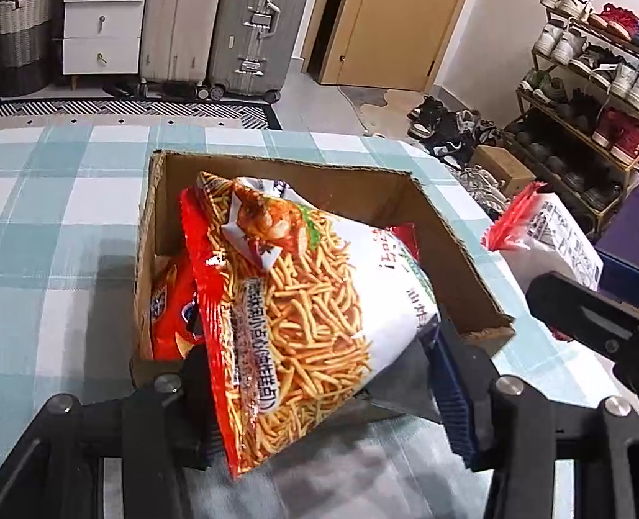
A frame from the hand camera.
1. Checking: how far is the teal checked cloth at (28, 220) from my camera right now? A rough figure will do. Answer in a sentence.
That's 382 mm.
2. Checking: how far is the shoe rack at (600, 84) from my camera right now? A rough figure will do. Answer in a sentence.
That's 1344 mm.
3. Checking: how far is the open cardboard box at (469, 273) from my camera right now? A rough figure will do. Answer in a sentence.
That's 318 mm.
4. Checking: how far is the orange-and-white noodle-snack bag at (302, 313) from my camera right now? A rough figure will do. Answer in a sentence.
That's 92 mm.
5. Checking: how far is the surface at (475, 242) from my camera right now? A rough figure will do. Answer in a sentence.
That's 557 mm.
